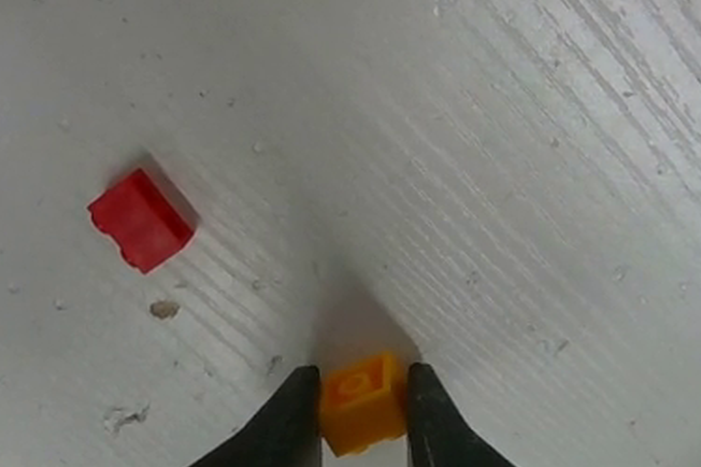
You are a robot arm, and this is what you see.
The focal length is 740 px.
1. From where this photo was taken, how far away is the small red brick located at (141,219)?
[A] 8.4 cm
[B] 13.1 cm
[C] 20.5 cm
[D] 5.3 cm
[B]
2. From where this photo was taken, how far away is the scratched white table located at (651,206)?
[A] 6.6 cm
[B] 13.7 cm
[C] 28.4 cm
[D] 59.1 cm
[B]
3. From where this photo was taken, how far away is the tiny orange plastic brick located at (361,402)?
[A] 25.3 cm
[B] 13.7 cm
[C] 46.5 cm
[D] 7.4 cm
[B]
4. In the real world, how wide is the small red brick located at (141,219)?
1.6 cm
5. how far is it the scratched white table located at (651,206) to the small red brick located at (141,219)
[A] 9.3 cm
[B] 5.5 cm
[A]
